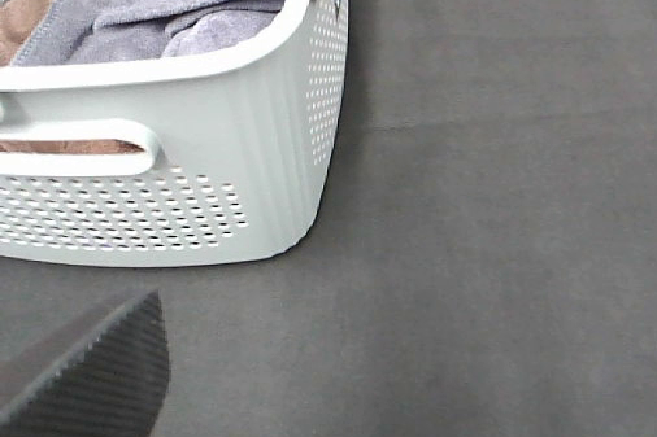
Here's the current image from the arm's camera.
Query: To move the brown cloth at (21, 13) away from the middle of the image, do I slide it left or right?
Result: left
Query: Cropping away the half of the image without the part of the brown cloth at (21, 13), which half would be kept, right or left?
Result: left
